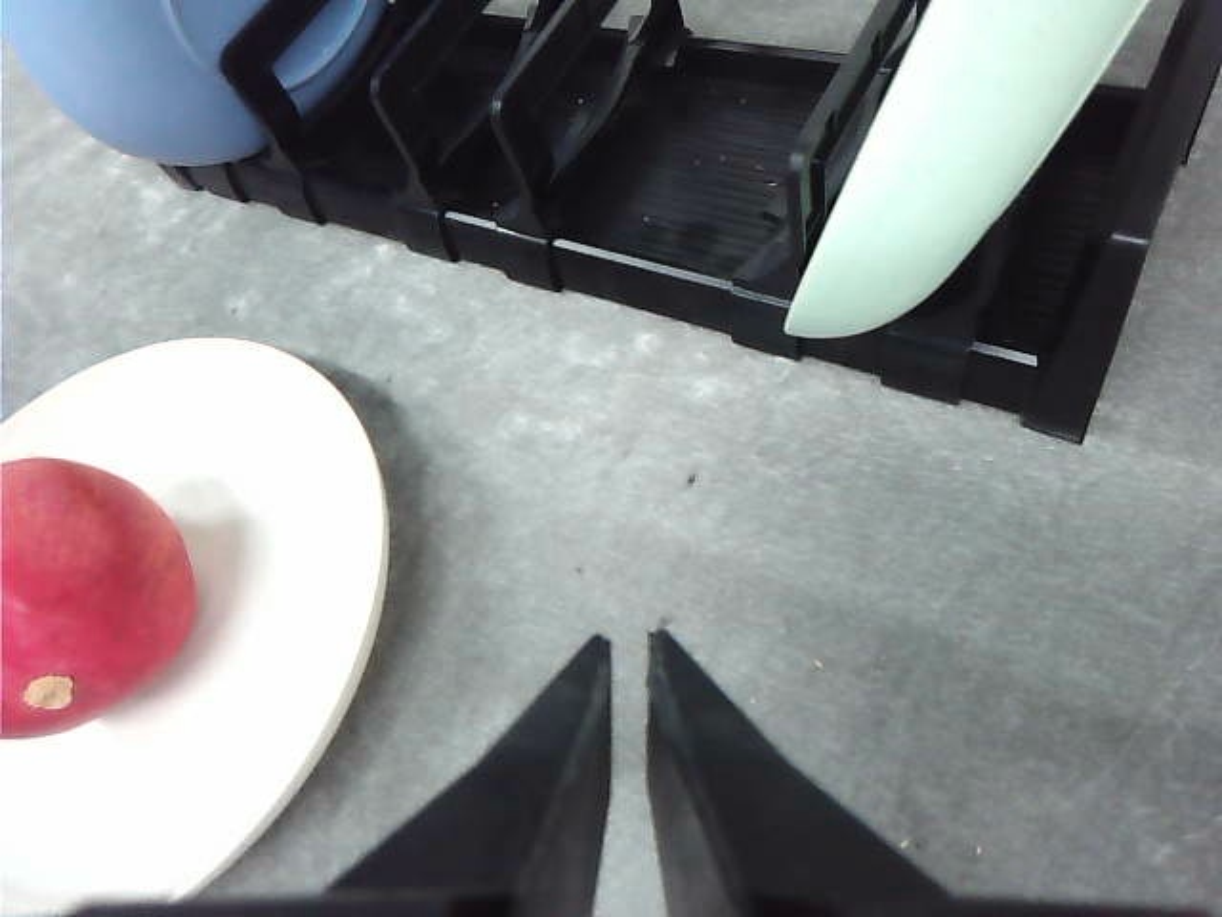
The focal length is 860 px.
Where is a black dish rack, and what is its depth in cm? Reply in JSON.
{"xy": [652, 167], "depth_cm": 31.8}
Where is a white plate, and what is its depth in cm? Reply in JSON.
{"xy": [138, 803], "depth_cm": 25.4}
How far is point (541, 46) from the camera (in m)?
0.245
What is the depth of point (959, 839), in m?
0.196
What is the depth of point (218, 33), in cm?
29.6
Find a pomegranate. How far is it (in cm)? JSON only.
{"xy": [96, 564], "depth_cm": 23.3}
